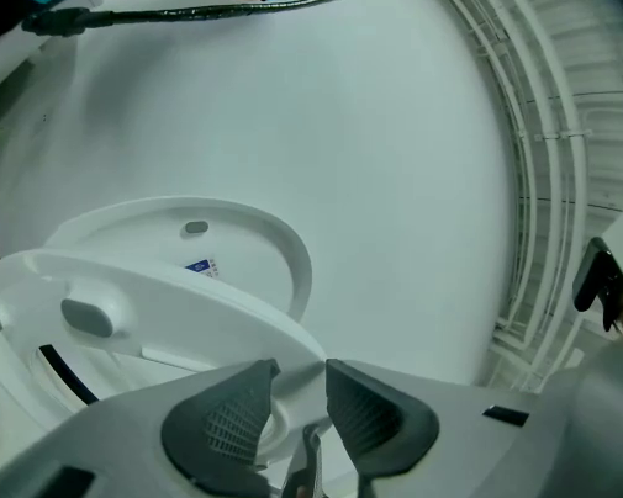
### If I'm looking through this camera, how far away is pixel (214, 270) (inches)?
That's 13 in.

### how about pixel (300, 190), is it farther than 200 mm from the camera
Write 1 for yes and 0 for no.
1

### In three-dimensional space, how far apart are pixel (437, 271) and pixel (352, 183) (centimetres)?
About 51 cm, straight-line.

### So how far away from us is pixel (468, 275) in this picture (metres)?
Around 0.78 m.

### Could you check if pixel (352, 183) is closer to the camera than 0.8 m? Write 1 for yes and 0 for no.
1

